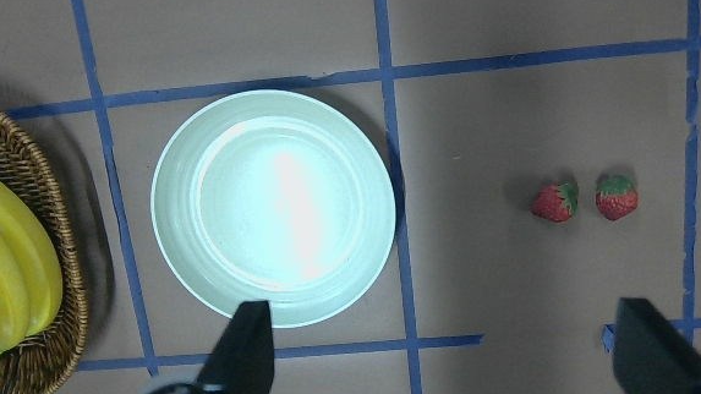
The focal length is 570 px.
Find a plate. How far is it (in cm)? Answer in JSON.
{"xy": [273, 197], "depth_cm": 47.0}
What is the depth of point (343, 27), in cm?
44.2
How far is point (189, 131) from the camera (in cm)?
44.4
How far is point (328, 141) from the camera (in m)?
0.452
